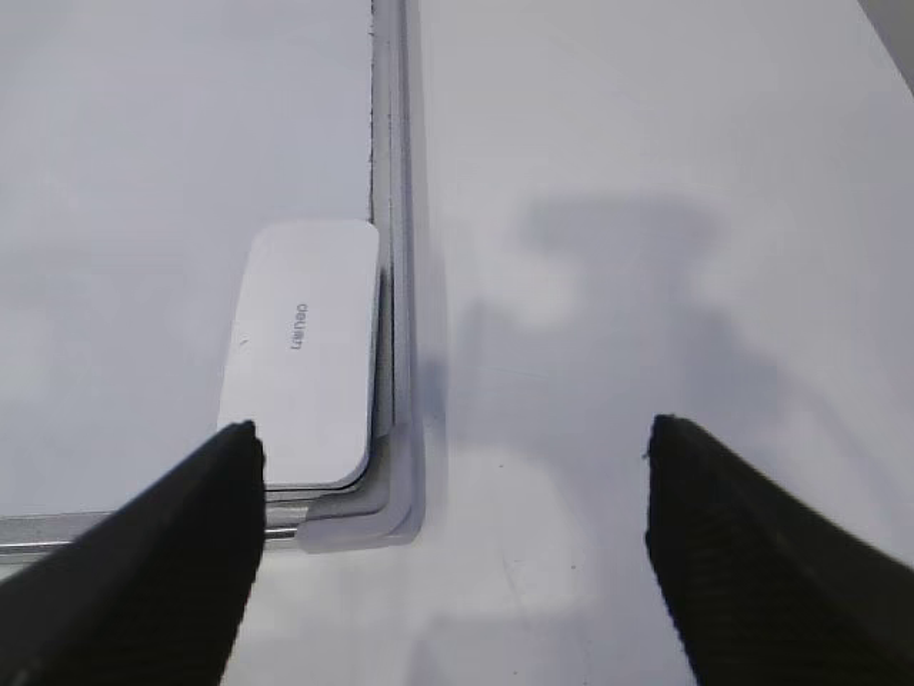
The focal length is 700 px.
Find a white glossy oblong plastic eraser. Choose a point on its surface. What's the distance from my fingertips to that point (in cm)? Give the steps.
Where the fingertips would meet: at (453, 463), depth ≈ 12.1 cm
White glossy oblong plastic eraser: at (300, 365), depth ≈ 29.7 cm
Forward = object depth − fingertip depth = 29.7 − 12.1 = 17.6 cm
Right of the fingertips ≈ -6.7 cm
Down from the fingertips ≈ -0.5 cm
Straight-line distance = √(forward² + right² + down²) = √(17.6² + (-6.7)² + (-0.5)²) = 18.8 cm
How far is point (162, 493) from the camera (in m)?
0.09
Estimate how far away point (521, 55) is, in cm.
45.9
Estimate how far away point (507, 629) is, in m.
0.28
